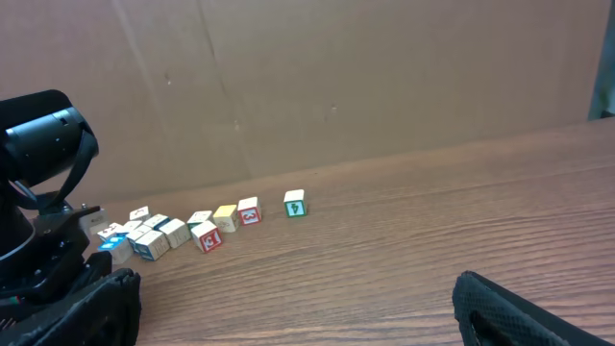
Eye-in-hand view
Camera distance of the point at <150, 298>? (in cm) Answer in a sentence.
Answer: The estimated depth of the point at <150, 298> from the camera is 38.2 centimeters.
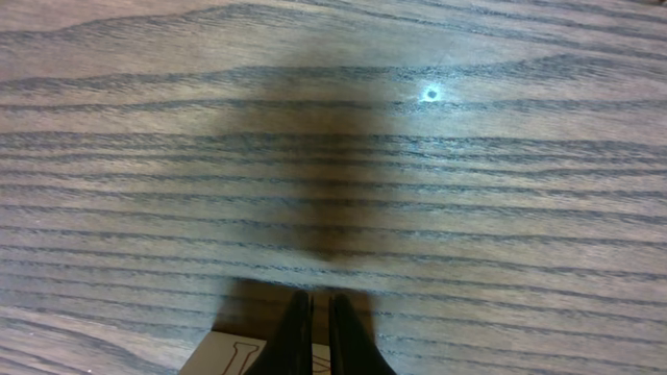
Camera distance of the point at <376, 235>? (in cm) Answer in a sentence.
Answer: The estimated depth of the point at <376, 235> from the camera is 11.3 centimeters.
